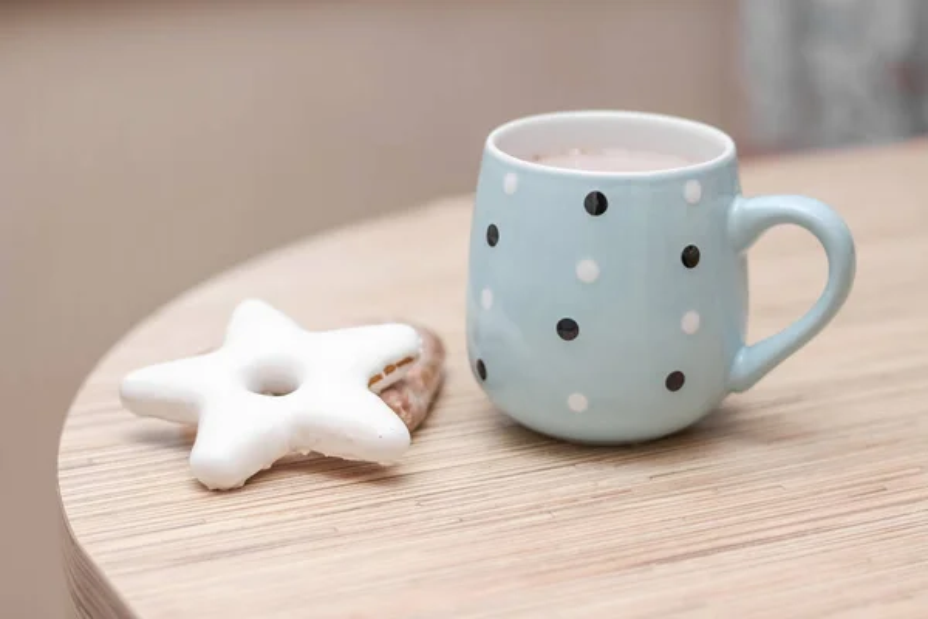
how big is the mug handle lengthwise 6.2 cm
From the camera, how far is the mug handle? 56.7 cm
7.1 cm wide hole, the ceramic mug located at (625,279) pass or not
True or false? false
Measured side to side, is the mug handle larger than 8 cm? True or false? false
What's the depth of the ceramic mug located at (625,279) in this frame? 55.5 cm
